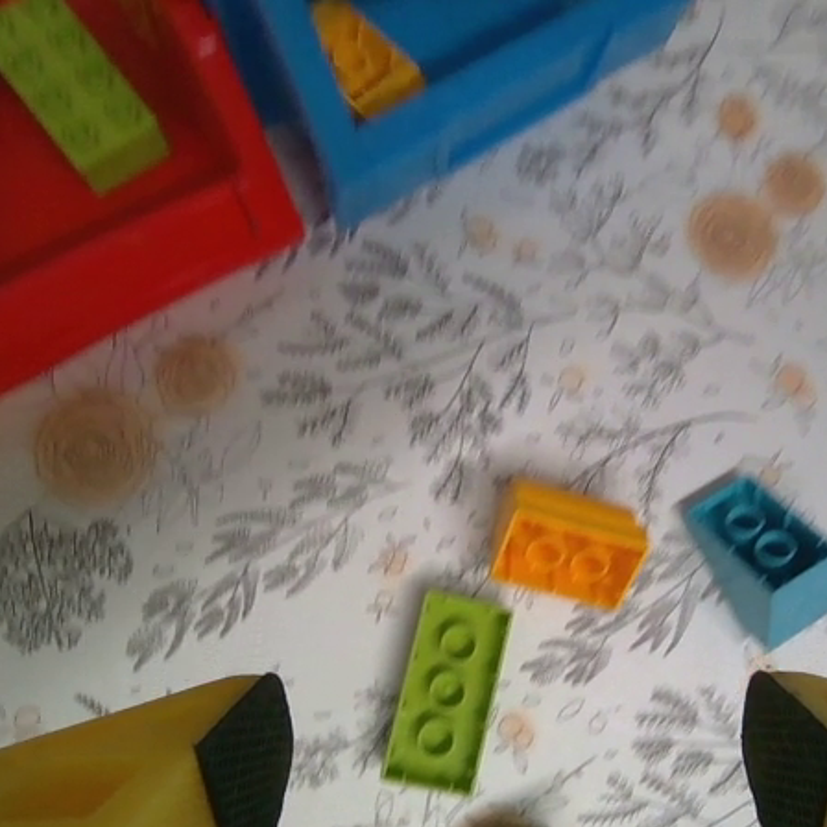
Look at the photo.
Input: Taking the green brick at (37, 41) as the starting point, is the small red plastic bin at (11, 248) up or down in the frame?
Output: down
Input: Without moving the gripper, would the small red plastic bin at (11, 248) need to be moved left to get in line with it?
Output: nope
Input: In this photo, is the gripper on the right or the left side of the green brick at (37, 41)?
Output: right
